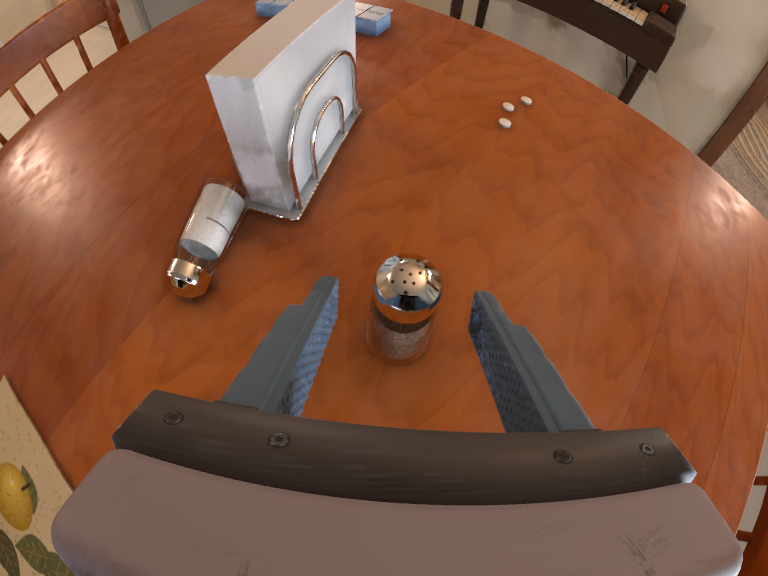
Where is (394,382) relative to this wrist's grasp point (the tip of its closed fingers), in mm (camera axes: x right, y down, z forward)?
(-5, 52, 31)

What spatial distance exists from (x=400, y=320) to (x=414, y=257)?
0.03 m

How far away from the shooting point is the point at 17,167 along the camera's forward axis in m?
0.33

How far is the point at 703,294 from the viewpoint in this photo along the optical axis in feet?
0.91

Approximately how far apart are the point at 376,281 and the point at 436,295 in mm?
29

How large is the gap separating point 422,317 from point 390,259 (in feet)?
0.10

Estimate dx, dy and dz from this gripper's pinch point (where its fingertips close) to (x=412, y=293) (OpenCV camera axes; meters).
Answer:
(0.001, -0.006, -0.037)

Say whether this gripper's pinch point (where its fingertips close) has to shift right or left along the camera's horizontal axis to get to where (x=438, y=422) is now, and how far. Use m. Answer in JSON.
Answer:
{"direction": "right", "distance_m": 0.023}

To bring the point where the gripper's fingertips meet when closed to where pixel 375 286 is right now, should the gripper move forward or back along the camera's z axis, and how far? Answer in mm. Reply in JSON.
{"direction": "back", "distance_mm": 29}

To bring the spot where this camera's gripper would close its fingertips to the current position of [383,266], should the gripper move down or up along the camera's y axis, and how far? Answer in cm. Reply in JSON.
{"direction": "up", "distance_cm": 1.9}

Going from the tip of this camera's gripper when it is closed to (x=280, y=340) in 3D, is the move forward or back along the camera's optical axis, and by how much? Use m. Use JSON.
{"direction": "back", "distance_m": 0.079}

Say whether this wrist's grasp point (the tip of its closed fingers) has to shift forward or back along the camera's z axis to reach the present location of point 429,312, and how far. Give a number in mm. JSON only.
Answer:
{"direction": "back", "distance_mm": 29}

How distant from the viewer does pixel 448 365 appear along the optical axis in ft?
0.80

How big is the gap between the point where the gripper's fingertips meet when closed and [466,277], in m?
0.08

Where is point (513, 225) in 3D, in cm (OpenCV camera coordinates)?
(10.6, -5.1, 29.5)

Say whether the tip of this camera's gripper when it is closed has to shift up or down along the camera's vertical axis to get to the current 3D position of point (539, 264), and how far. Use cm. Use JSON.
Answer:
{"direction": "up", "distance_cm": 2.7}

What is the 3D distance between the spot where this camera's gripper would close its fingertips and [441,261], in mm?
82

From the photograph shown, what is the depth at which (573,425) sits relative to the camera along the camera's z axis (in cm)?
9.4

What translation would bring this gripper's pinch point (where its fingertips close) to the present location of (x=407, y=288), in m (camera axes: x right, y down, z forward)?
(-0.001, -0.009, -0.037)

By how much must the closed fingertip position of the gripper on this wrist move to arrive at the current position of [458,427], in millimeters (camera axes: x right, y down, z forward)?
(36, 80, 19)
